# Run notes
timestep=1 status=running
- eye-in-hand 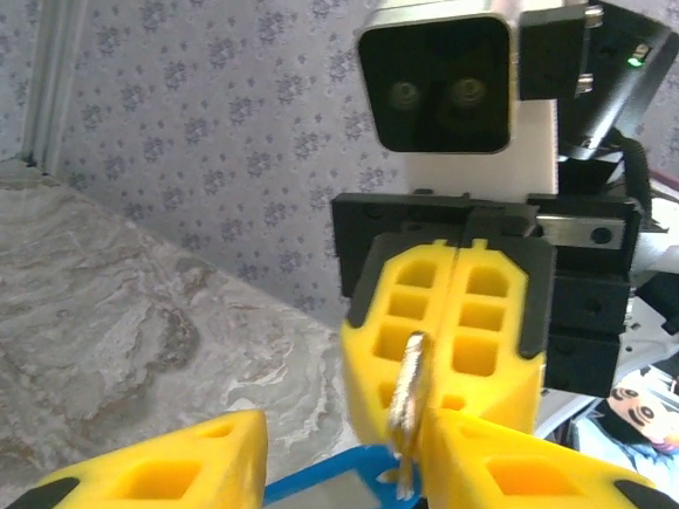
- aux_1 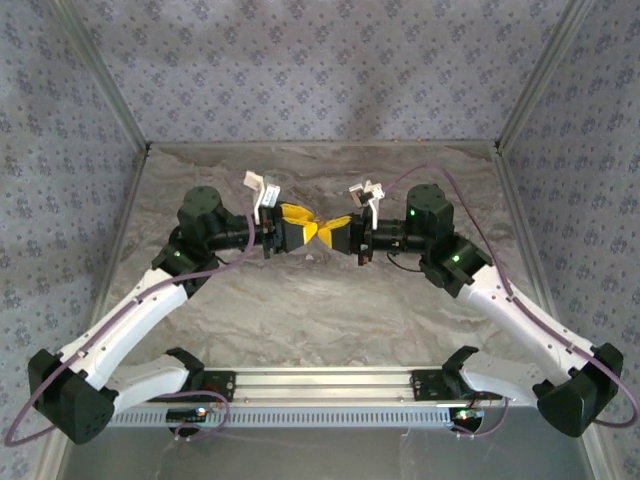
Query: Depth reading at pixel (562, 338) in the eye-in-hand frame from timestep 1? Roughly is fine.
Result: 157 mm
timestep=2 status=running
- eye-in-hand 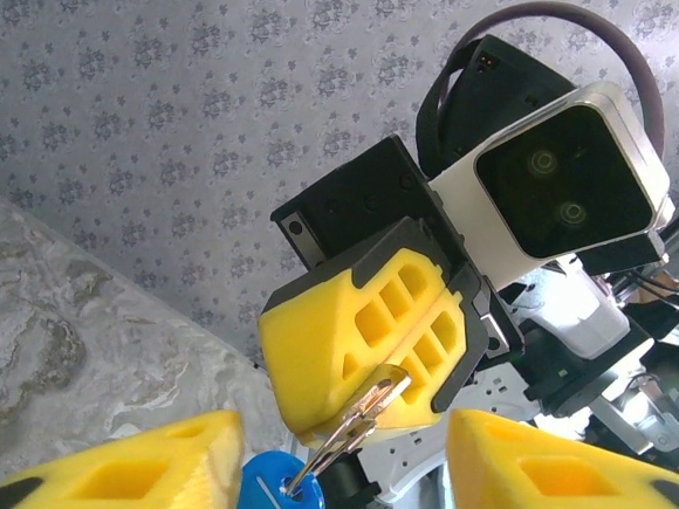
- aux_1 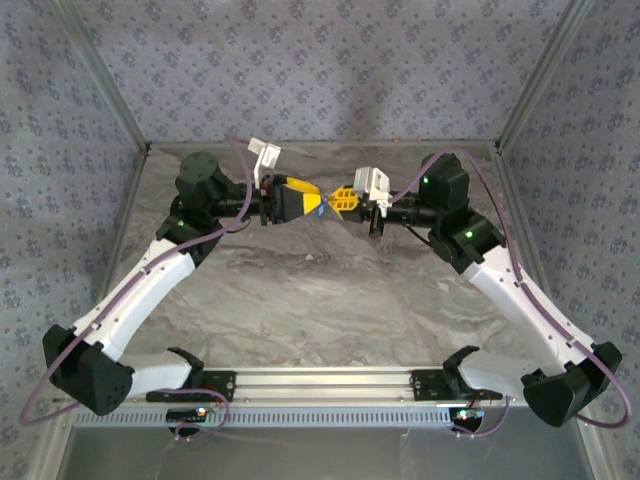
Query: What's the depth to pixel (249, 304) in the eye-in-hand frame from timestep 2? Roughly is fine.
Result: 799 mm
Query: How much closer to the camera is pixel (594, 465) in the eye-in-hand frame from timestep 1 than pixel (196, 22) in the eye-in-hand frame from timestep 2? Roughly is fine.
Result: 570 mm
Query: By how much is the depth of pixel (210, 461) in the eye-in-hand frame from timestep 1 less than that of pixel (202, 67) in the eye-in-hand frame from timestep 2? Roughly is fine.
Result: 590 mm
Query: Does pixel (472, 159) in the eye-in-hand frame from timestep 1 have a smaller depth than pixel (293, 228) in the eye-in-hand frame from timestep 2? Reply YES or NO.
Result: YES
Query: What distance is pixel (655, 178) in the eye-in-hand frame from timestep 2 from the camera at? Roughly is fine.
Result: 136 mm
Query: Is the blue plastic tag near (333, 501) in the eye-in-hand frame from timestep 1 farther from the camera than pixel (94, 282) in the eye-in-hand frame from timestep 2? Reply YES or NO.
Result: NO
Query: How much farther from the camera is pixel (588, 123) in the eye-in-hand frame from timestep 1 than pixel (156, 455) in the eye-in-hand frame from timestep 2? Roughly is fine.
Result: 125 mm
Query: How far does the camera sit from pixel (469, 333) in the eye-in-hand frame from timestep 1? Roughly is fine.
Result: 113 mm
